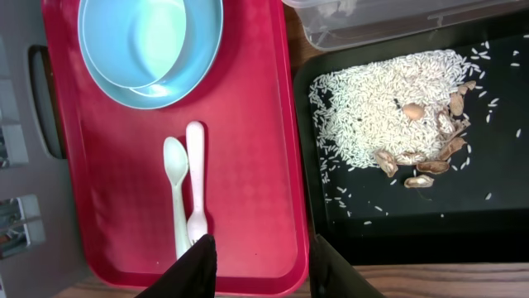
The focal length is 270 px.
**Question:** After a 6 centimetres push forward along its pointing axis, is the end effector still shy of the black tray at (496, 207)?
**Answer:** Yes

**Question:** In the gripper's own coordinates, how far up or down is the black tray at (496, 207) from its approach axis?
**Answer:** 7.4 centimetres down

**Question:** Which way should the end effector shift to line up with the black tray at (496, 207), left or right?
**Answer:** right

